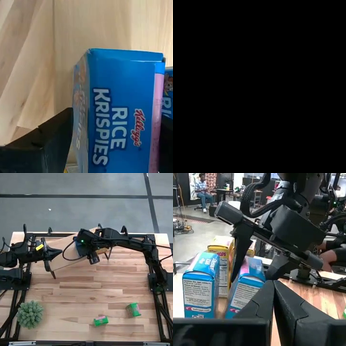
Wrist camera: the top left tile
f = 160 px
Input: The blue carton seen at 120,110: how do the jaws need to move on all three axes to get there? Answer in meters. Use a full sentence.
Output: The move that takes the tool tip to the blue carton seen at 120,110, in its own frame, is 0.001 metres right, 0.020 metres up and 0.033 metres back.
